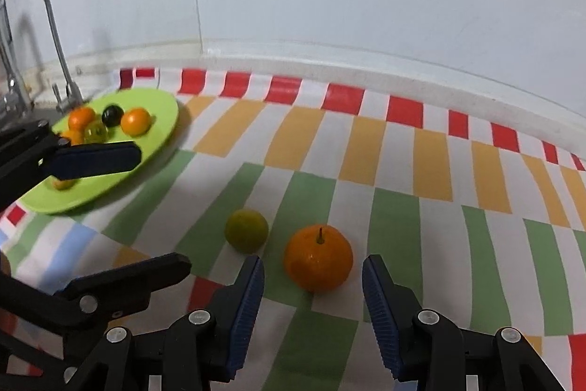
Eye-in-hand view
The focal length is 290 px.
With respect to the dark round fruit at (111, 115), what is the relative position of the small orange at (317, 259) along the camera's left/right, up/down and forward/back axes? Right 9.6 in; down 4.9 in; back 4.9 in
Given a 3 in finger opening, is the small orange at (317, 259) narrow enough? Yes
